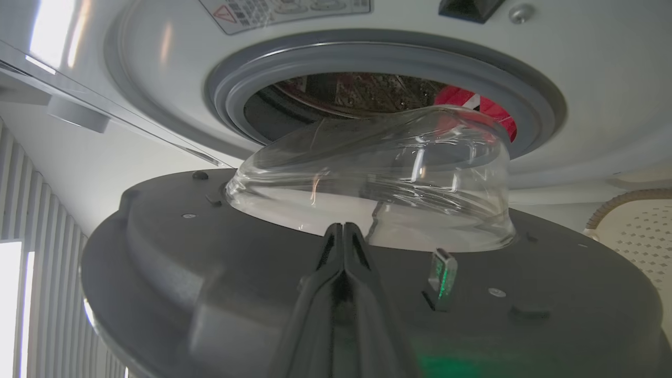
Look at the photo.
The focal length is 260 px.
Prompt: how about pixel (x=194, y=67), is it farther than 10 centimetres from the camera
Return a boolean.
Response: True

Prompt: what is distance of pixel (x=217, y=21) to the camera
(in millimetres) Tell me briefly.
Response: In this image, the depth of pixel (x=217, y=21) is roughly 118 millimetres.

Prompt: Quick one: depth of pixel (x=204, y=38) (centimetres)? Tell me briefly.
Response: Pixel (x=204, y=38) is at a depth of 13.1 centimetres.

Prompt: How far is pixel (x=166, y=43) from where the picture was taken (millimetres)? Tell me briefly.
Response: Relative to the camera, pixel (x=166, y=43) sits at a depth of 139 millimetres.

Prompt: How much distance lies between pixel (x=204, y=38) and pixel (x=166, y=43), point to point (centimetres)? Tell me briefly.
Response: The estimated distance from pixel (x=166, y=43) to pixel (x=204, y=38) is 2.7 centimetres.

